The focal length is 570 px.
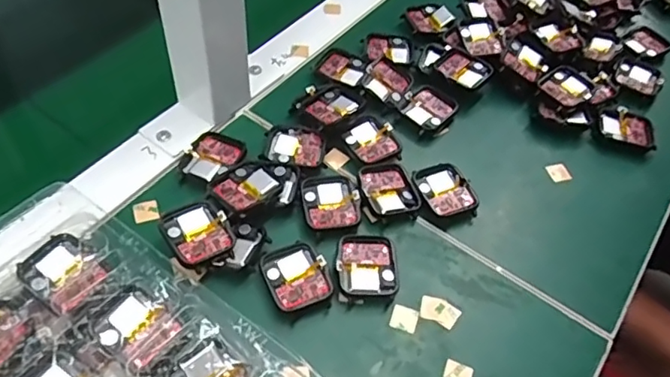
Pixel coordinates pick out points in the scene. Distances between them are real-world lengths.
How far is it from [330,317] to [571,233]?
0.184m

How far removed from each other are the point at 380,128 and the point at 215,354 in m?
0.216

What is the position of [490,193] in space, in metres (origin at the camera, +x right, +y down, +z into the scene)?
(0.111, 0.004, 0.409)

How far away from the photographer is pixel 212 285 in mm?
342

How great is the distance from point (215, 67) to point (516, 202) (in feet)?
0.759

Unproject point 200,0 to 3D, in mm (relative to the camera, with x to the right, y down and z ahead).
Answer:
(-80, -113, 342)

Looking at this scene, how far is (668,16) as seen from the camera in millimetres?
565

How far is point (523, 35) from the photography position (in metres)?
0.475

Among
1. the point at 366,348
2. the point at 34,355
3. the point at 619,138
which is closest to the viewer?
the point at 34,355

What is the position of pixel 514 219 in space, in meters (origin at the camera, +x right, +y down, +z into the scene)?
(0.126, 0.022, 0.400)

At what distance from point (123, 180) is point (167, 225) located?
63 millimetres

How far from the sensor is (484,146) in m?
0.445

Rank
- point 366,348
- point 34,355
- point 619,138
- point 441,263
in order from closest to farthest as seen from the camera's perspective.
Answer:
point 34,355 < point 366,348 < point 441,263 < point 619,138

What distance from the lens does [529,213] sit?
0.404m

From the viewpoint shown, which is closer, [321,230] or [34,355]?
[34,355]

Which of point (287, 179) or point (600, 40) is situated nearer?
point (287, 179)

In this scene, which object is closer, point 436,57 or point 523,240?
point 523,240

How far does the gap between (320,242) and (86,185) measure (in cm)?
16.4

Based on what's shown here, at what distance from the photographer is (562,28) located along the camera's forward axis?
0.495 m

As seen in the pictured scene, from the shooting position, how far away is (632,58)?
499 mm

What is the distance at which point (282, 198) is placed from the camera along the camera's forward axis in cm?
38.1

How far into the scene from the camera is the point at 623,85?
1.563ft

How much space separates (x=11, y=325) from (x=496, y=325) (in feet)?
0.885
